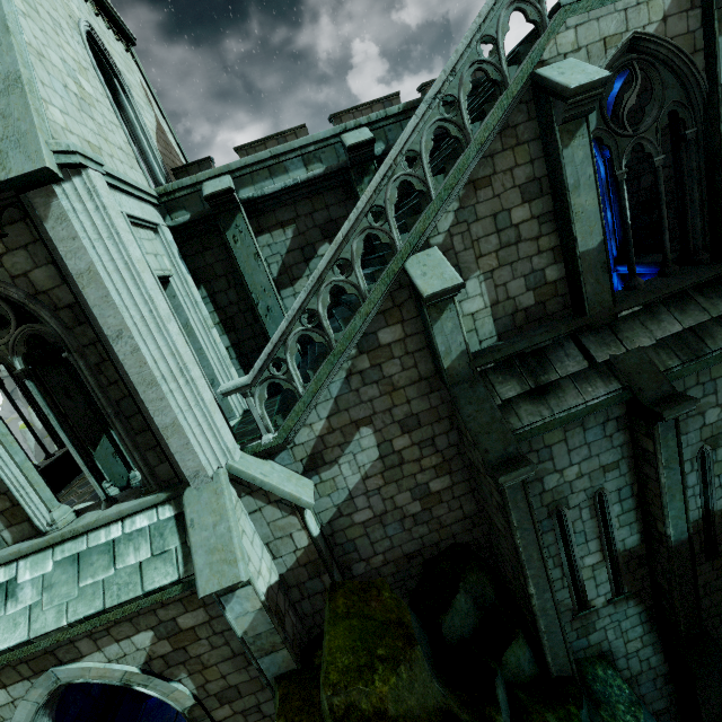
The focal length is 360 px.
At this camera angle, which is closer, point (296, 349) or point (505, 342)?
point (296, 349)

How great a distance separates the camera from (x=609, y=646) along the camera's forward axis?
8688 millimetres

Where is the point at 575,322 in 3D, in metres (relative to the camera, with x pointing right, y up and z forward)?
(4.28, 0.78, 7.20)

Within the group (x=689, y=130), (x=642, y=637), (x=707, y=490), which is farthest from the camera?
(x=642, y=637)

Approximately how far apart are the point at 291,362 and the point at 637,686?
11628 mm

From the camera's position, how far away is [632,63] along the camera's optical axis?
21.7ft

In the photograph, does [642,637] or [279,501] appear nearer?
[279,501]

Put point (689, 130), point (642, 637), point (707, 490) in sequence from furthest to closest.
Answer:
point (642, 637) > point (707, 490) > point (689, 130)

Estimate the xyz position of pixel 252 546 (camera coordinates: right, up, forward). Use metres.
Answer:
(-1.98, -3.37, 6.55)

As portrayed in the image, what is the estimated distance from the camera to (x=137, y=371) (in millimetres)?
5688

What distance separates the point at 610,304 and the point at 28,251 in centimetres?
1016

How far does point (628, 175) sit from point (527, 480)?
8.71m

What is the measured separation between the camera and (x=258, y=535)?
7.03 meters

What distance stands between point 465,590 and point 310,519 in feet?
12.1

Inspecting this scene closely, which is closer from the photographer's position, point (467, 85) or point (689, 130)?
point (467, 85)

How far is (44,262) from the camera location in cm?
547

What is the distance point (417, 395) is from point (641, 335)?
4.53 m

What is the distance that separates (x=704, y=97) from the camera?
6770 millimetres

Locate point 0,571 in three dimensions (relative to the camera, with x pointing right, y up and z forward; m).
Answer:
(-6.29, -3.67, 6.30)

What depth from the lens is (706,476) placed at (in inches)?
313

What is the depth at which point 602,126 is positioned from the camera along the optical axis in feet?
22.3

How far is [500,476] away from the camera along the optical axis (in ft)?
20.1

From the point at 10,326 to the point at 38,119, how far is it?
307 centimetres
